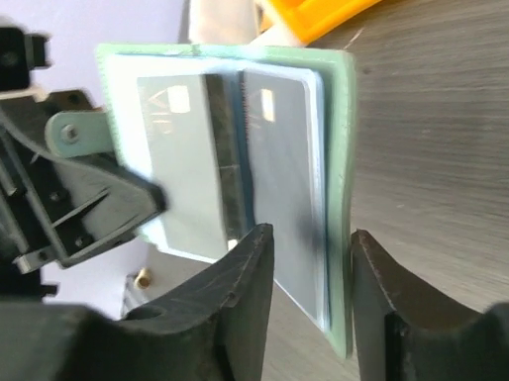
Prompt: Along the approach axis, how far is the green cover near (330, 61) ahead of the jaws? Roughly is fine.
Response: 0.03 meters more.

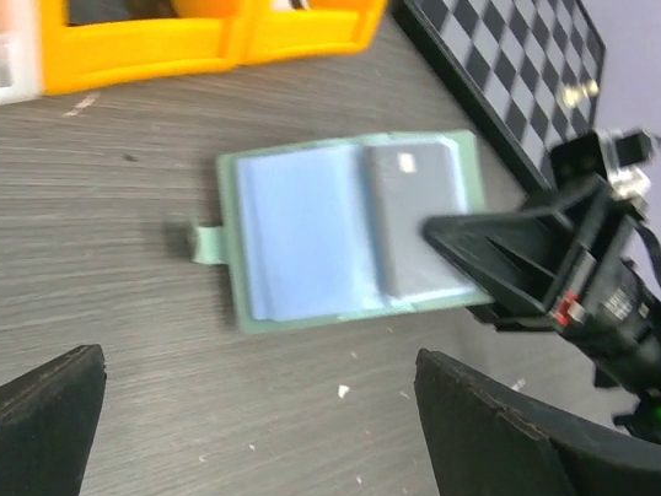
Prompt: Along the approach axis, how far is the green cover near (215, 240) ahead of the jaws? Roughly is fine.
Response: 0.14 meters more.

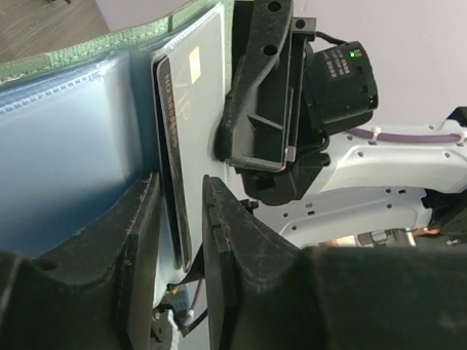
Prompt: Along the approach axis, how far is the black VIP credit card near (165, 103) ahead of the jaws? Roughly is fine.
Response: 0.02 meters more.

